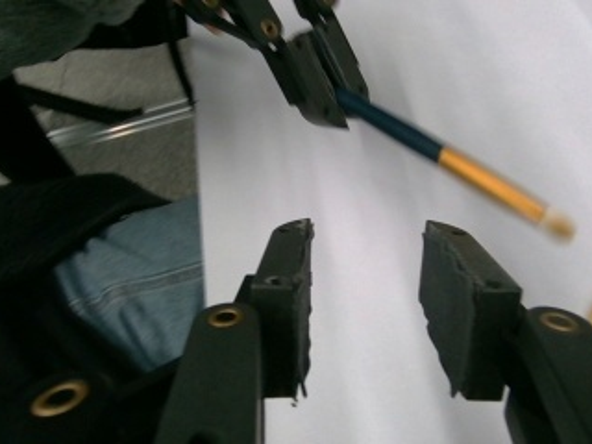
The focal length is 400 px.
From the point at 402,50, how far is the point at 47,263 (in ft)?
1.058

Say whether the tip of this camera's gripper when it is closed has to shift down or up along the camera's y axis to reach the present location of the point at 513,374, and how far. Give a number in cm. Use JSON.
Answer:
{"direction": "down", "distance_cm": 2.0}

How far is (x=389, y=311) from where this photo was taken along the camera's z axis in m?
0.197

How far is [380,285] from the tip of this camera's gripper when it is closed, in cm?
9.9

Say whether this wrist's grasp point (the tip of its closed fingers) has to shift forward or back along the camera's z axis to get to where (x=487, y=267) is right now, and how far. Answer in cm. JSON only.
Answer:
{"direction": "back", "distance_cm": 3.6}

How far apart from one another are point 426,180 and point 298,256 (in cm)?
16.2

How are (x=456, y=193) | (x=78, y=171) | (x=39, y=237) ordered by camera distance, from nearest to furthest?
1. (x=456, y=193)
2. (x=39, y=237)
3. (x=78, y=171)

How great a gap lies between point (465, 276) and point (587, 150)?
19.2 cm

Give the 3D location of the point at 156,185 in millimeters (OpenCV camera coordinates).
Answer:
(-367, -96, 1096)

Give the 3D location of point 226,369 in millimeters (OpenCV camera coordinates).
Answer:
(-10, 21, 58)

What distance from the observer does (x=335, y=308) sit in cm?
20.4

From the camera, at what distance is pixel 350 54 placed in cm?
15.8

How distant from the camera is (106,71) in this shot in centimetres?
136.4

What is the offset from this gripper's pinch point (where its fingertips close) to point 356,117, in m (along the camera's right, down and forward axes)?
(0.006, -0.047, 0.045)

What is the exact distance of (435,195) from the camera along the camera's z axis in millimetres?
218

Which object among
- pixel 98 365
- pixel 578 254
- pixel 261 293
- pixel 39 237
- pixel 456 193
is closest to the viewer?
pixel 261 293

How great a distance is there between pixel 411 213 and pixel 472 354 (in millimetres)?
152

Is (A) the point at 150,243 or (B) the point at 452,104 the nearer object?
(B) the point at 452,104

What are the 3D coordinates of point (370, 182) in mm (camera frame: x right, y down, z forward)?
(44, -23, 232)

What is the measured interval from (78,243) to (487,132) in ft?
1.092

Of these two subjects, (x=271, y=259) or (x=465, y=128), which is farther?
(x=465, y=128)

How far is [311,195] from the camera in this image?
23.8 centimetres

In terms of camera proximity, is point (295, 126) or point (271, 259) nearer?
point (271, 259)

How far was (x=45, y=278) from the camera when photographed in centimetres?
34.1

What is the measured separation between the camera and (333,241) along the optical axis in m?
0.222

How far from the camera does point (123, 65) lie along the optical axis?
1358 millimetres

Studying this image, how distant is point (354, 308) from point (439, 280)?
118 millimetres
